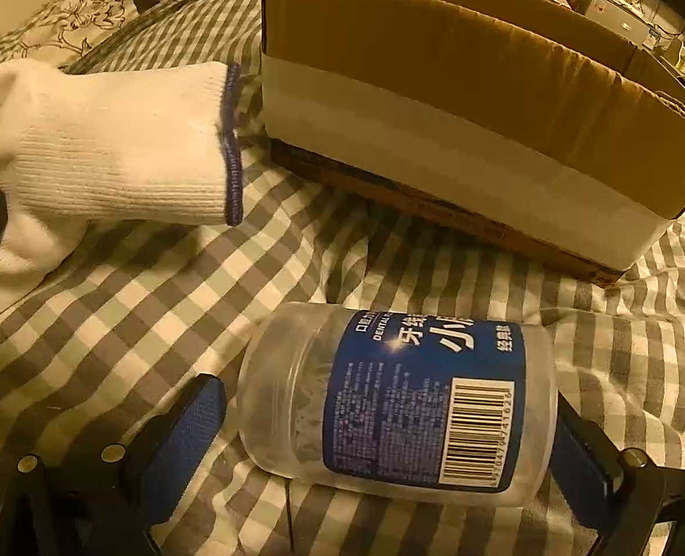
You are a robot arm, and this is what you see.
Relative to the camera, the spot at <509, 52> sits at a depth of 9.3 cm.
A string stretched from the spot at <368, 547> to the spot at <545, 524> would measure 5.8 cm.
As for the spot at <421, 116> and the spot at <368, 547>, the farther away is the spot at <421, 116>.
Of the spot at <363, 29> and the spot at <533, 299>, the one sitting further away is the spot at <533, 299>.
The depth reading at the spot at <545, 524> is 8.1 cm.
